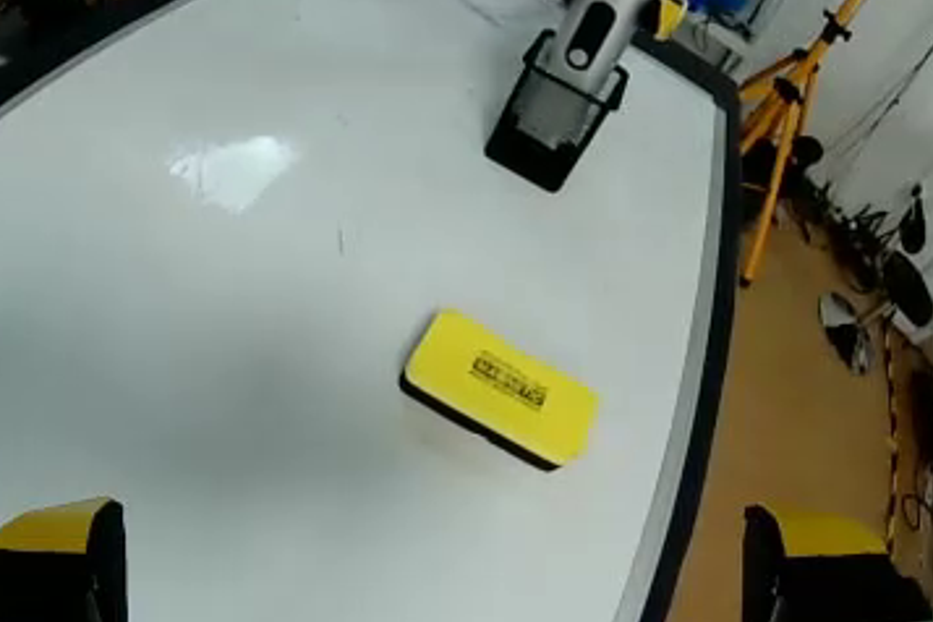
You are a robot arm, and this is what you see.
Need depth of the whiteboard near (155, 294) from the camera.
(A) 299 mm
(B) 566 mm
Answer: (A) 299 mm
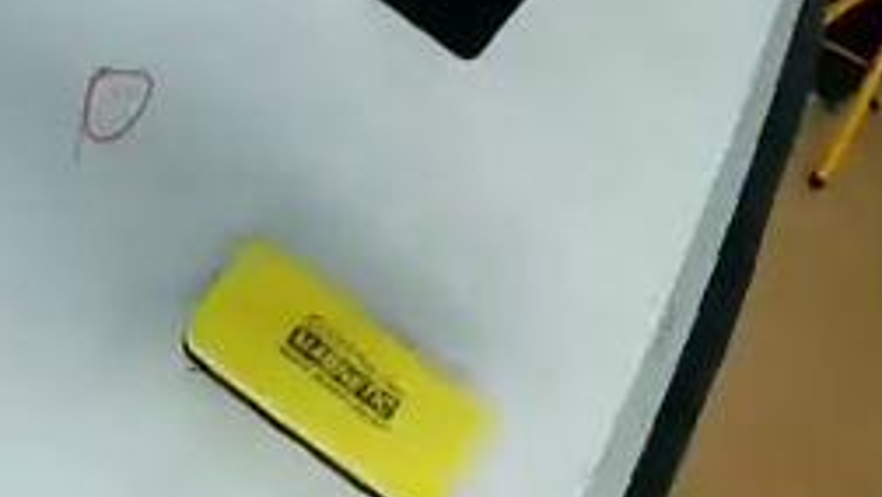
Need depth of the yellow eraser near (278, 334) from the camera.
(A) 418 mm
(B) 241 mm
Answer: (B) 241 mm
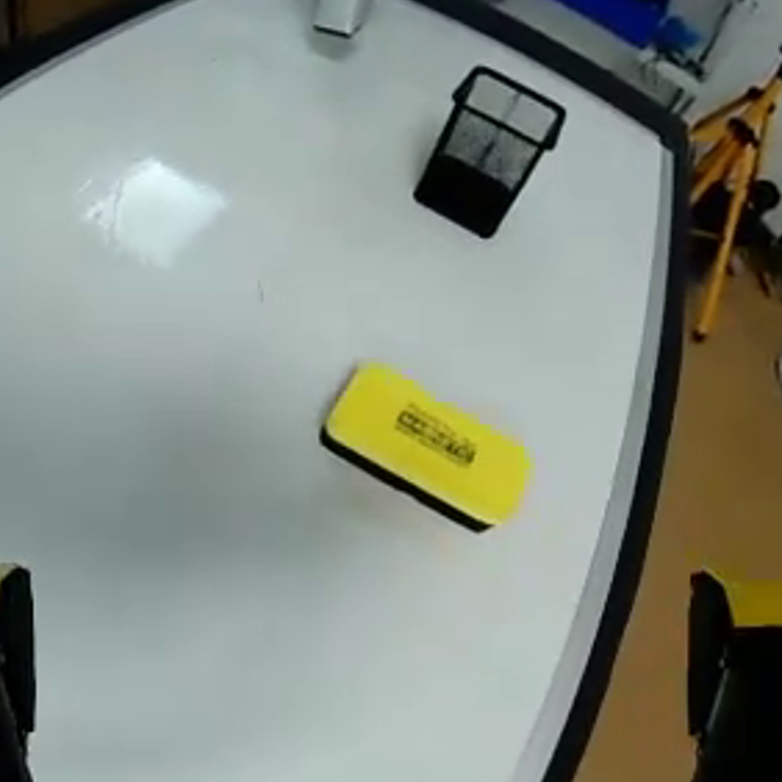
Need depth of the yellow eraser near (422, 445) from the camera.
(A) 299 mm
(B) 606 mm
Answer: (A) 299 mm
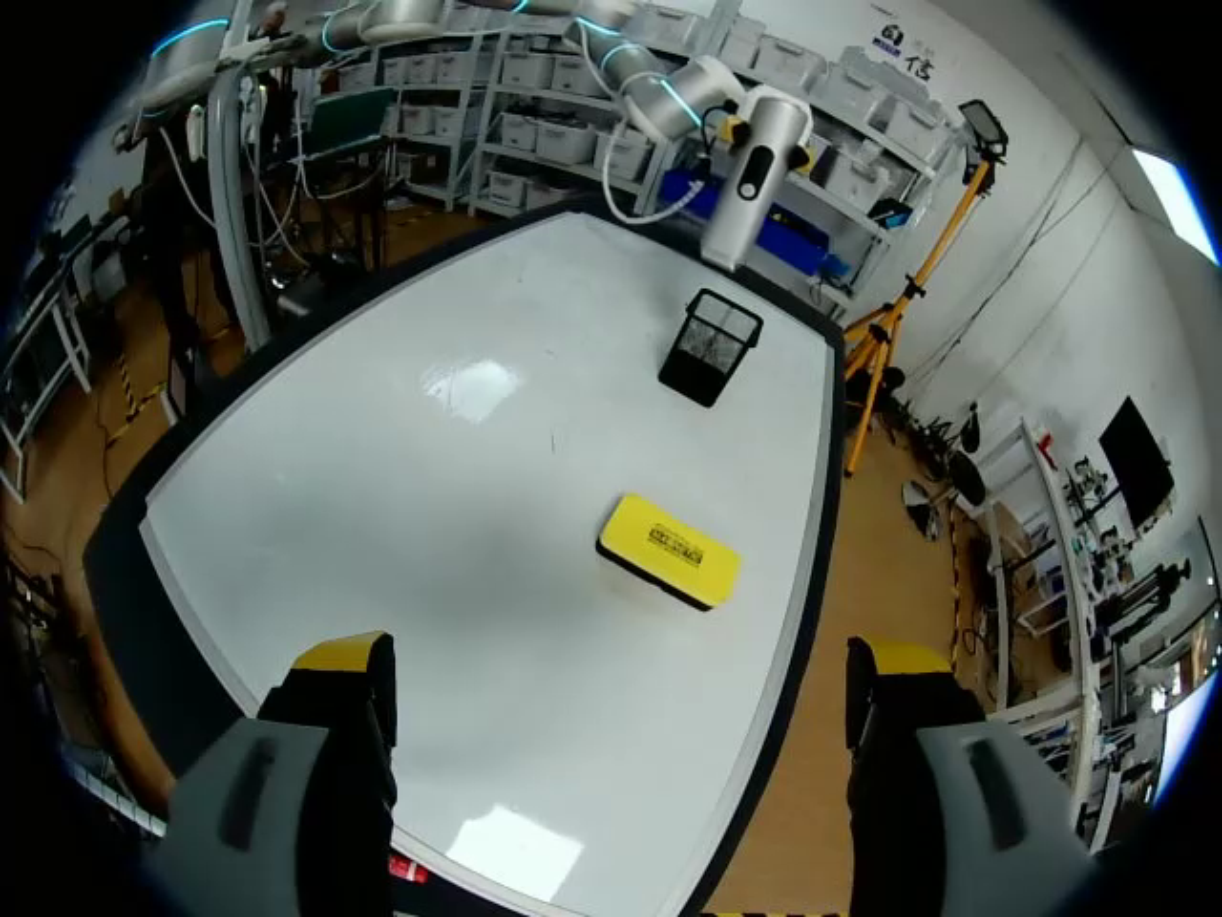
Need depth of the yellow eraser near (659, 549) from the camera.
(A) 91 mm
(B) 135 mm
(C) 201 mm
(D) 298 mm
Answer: (D) 298 mm
